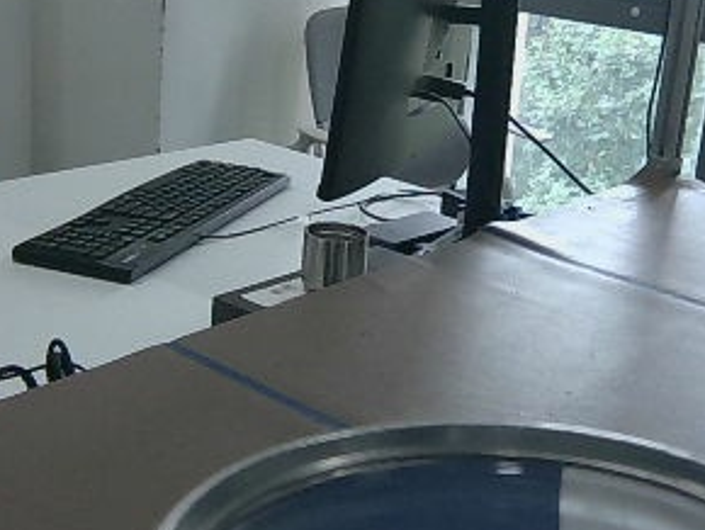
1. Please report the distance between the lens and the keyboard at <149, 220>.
about 1.34 m
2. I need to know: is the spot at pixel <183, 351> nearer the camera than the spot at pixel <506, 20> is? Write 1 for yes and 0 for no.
1
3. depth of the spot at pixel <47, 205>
about 1.42 m
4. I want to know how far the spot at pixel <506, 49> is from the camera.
about 1.20 m
